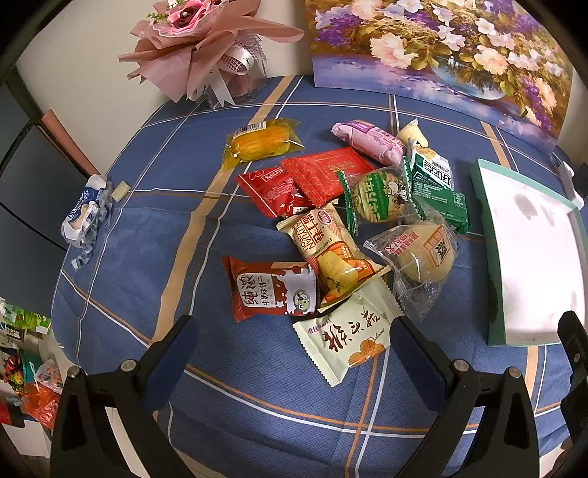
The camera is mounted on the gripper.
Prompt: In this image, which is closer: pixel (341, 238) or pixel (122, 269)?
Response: pixel (341, 238)

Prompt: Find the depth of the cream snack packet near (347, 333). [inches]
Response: 6.7 inches

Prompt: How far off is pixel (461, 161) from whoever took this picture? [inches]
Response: 9.5 inches

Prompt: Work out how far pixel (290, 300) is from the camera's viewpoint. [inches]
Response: 7.2 inches

